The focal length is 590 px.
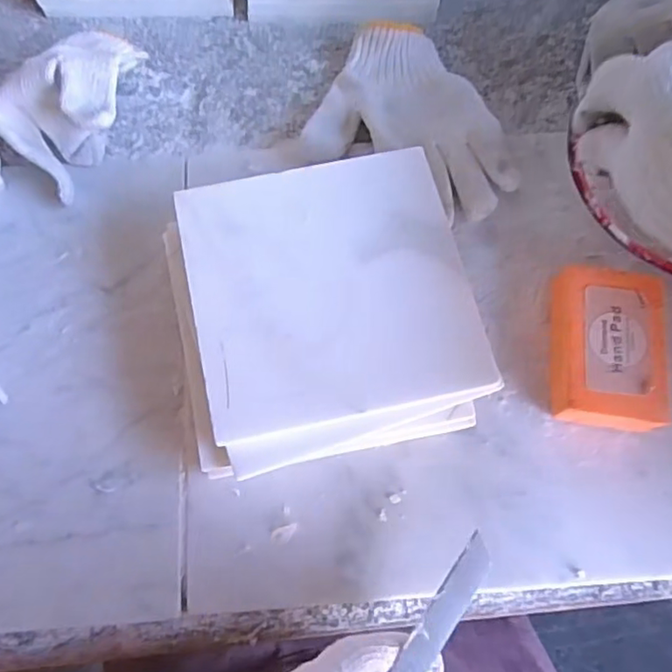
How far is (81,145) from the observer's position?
40.7cm

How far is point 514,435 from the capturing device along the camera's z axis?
362mm

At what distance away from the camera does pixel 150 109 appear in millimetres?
447

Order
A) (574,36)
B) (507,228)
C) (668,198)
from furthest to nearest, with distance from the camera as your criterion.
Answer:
(574,36) > (507,228) > (668,198)

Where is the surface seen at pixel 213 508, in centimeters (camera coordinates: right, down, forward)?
(-7.2, 10.1, 34.2)

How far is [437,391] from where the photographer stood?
1.032 feet

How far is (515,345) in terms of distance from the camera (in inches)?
14.99

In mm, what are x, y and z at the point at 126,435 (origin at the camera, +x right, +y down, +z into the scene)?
(-127, 60, 355)

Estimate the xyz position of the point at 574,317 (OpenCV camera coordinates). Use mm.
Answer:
(144, -11, 358)

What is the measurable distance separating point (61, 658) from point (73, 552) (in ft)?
0.20

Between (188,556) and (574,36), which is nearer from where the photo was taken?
(188,556)

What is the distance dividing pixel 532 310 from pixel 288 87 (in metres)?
0.25

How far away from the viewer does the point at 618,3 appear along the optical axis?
434 millimetres

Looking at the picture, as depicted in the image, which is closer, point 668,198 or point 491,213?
point 668,198

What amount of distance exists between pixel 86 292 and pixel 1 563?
6.62 inches

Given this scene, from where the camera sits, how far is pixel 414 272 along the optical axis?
0.33m

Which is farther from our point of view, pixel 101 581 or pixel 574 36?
pixel 574 36

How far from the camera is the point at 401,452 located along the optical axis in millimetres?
356

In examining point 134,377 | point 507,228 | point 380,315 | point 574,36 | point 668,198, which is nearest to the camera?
point 668,198

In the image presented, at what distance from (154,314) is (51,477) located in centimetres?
11.6

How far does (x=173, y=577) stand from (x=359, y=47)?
0.39 metres

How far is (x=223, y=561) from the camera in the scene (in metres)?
0.33

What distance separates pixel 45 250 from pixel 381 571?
11.81 inches
